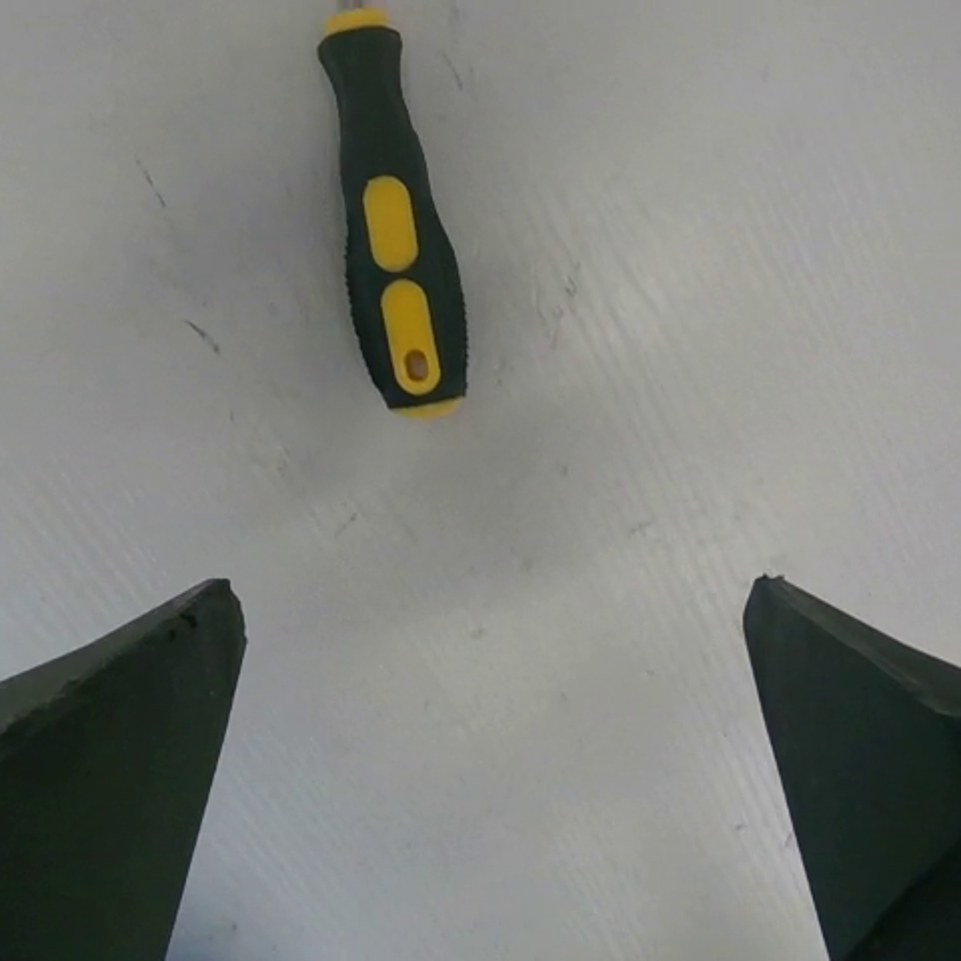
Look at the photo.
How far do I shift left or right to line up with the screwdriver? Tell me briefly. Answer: Measured left/right from the fingertips, the screwdriver sits 1.0 inches left.
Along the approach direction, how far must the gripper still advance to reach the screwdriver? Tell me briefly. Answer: Depth-wise, along the approach, the screwdriver lies in front of the fingers by 4.0 inches.
